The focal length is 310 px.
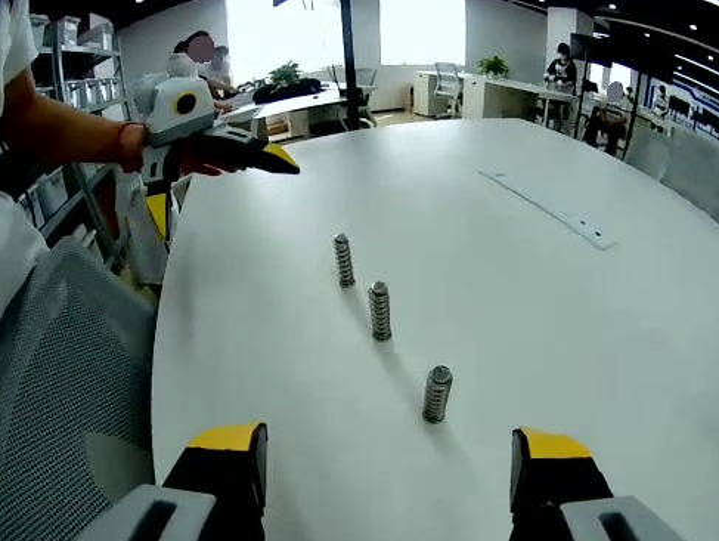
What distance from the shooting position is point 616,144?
318.0cm

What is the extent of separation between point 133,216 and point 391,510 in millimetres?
1059

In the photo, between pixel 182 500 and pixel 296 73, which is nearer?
pixel 182 500

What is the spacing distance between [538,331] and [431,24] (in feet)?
18.789

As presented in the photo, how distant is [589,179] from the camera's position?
553 mm

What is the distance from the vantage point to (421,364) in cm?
24.6

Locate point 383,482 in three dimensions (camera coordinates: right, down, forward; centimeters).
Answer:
(1.3, 14.0, 17.3)

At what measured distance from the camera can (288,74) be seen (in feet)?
8.894

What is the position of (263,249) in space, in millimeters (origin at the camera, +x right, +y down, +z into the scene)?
(-127, -29, 402)

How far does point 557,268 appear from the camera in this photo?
1.065ft

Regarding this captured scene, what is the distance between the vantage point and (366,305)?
1.005ft

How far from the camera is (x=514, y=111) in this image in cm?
354.9

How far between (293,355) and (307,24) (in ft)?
16.154

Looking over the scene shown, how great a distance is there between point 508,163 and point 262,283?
22.42 inches

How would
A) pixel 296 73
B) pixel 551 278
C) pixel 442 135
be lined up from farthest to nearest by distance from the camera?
pixel 296 73 > pixel 442 135 > pixel 551 278

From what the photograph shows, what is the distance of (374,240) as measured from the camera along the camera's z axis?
0.394m

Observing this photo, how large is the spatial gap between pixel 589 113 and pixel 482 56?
7.673ft

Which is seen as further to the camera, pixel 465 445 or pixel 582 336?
pixel 582 336

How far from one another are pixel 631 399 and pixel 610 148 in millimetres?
4976

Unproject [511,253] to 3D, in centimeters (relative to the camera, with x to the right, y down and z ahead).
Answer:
(18.6, -2.2, 35.3)

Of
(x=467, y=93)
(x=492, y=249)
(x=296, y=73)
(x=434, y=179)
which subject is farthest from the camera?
(x=467, y=93)

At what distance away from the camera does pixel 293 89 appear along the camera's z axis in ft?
6.903

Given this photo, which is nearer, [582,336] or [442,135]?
[582,336]
